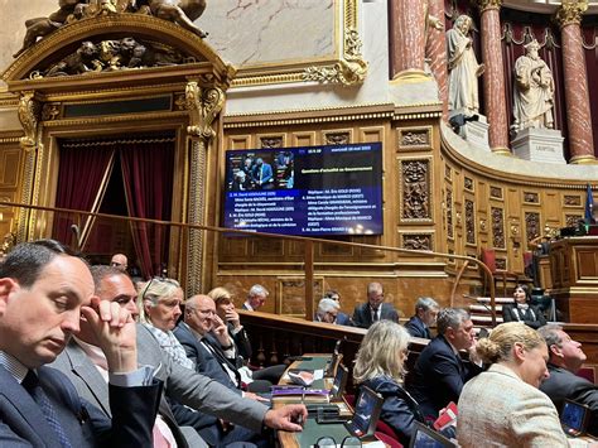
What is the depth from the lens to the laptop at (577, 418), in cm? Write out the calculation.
Edge pixels: (575, 402), (575, 435)
Actual size across the line of sight ≈ 15.0 cm
Size in pixels = 435 - 402 = 33 px
Focal length ≈ 520 px
Depth = focal length · actual size / size in pixels = 520 · 15.0 / 33 = 236.4 cm
